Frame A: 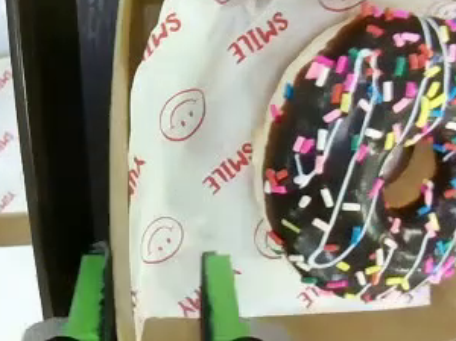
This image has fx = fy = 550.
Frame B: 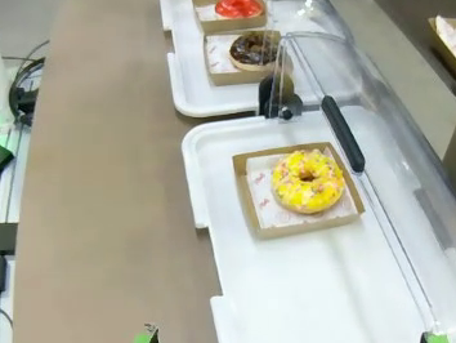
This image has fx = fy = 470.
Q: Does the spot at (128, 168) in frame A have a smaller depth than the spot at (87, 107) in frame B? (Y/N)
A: Y
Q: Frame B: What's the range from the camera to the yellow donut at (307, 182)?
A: around 59.1 centimetres
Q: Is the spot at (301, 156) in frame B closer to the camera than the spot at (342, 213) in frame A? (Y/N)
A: N
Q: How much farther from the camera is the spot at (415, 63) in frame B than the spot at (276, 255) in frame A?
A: 219.4 centimetres
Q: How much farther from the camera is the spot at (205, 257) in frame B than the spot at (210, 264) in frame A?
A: 41.8 centimetres
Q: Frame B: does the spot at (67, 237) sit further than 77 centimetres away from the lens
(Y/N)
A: N
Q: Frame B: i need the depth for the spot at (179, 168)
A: around 66.2 centimetres
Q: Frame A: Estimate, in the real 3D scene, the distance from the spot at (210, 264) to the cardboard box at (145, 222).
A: around 2.7 centimetres
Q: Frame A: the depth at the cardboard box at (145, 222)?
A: around 15.9 centimetres
